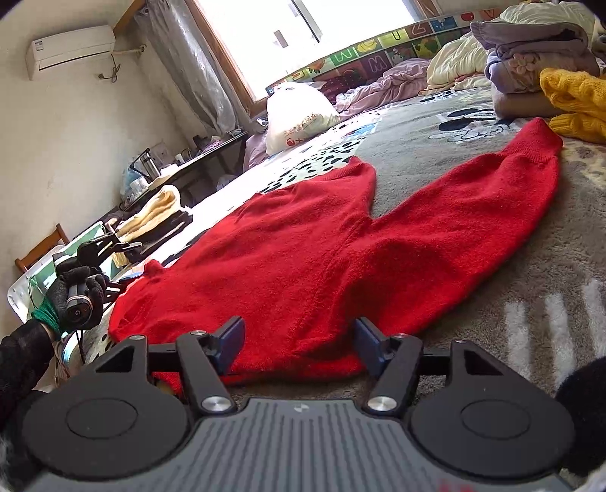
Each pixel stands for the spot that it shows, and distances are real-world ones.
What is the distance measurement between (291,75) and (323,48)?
0.974ft

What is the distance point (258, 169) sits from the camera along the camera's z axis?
3.573 feet

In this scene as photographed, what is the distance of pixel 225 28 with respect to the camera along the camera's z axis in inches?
63.68

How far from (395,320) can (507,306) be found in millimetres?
62

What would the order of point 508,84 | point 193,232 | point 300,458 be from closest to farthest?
point 300,458
point 508,84
point 193,232

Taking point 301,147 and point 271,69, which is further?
point 271,69

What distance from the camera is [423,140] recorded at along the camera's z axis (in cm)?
40.9

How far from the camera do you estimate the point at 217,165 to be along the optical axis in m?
2.297

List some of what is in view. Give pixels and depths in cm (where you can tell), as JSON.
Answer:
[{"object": "red sweater", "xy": [303, 254], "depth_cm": 24.5}, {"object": "yellow knit", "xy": [572, 102]}, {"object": "white plastic bag", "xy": [299, 115], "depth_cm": 118.2}]

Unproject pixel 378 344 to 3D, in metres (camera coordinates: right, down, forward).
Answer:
(0.028, 0.031, 0.093)

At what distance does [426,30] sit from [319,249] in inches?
69.95

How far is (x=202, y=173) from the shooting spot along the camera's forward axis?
7.646ft

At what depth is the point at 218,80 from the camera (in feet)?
5.959

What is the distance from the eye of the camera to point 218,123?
1.948 m

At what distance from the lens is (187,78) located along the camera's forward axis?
1.787 metres

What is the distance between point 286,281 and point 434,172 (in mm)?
202

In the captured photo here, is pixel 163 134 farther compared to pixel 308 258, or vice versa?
pixel 163 134

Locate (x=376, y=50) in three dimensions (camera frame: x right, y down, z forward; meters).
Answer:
(0.473, -1.261, 1.355)
